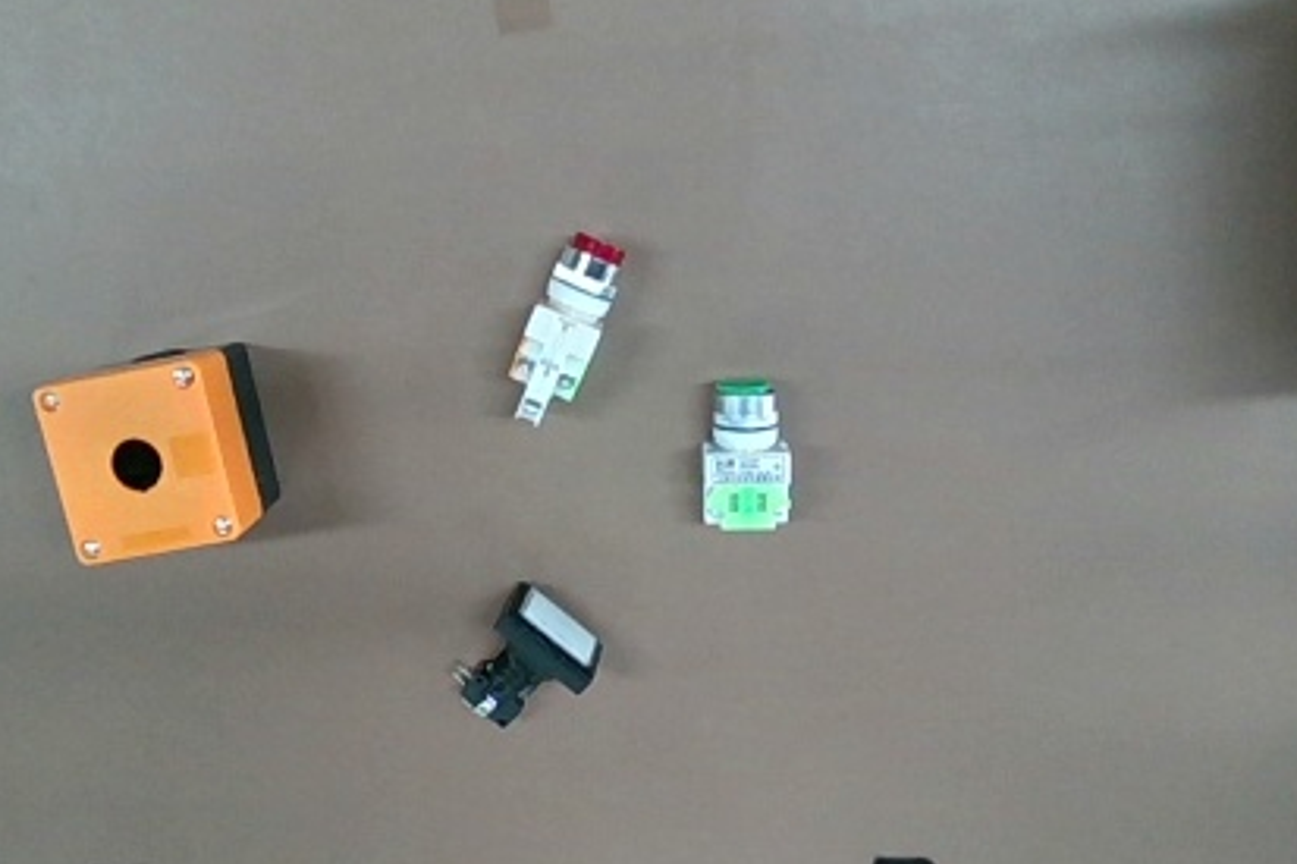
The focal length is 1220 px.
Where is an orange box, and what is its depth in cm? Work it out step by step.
Position in the image: (158, 447)
Endpoints: (57, 483), (264, 431)
Span in pixels = √((264 − 57)² + (483 − 431)²) = 213 px
Physical span ≈ 8.8 cm
Depth = focal length × physical span / span in pixels = 1220 × 8.8 / 213 = 50.4 cm
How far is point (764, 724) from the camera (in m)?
0.585
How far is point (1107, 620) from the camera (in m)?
0.570
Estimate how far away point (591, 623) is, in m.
0.577
